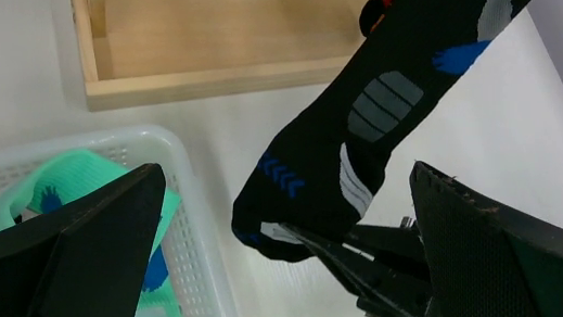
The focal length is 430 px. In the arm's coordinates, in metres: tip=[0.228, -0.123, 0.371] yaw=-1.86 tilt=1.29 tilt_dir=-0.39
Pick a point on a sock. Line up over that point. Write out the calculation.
Sock: at (405, 97)
Where the gripper would land: (184, 252)
Gap right in the image ≈ 0.120 m
Gap up in the image ≈ 0.090 m
Image right, in the arm's axes = (cos(yaw), sin(yaw)) = (cos(-1.86), sin(-1.86)) = (-0.285, -0.958)
Image up, in the arm's axes = (-sin(yaw), cos(yaw)) = (0.958, -0.285)
Move = gap right × image right + gap up × image up = 0.120 × (-0.285, -0.958) + 0.090 × (0.958, -0.285) = (0.052, -0.141) m
New position = tip + move = (0.228, -0.123) + (0.052, -0.141) = (0.280, -0.264) m
Length of the move = √(0.052² + (-0.141)²) = 0.150 m
Lined up to begin with (within 0.02 m)? 0.150 ≥ 0.02, so no
